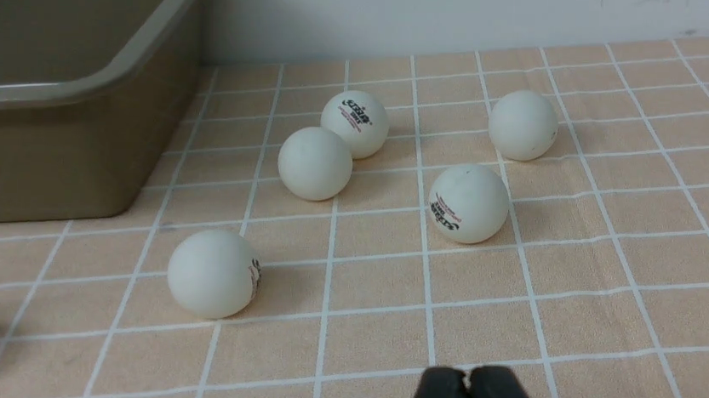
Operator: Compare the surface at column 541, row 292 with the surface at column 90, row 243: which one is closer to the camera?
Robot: surface at column 541, row 292
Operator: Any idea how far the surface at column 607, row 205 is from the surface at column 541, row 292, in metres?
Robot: 0.080
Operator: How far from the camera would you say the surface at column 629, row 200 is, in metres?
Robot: 0.399
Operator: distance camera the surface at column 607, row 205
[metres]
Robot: 0.398
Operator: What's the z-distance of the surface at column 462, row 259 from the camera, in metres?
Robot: 0.375
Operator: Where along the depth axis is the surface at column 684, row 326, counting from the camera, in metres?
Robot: 0.319
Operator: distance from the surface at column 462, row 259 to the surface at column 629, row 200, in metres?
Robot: 0.101
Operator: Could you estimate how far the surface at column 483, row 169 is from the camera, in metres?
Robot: 0.375
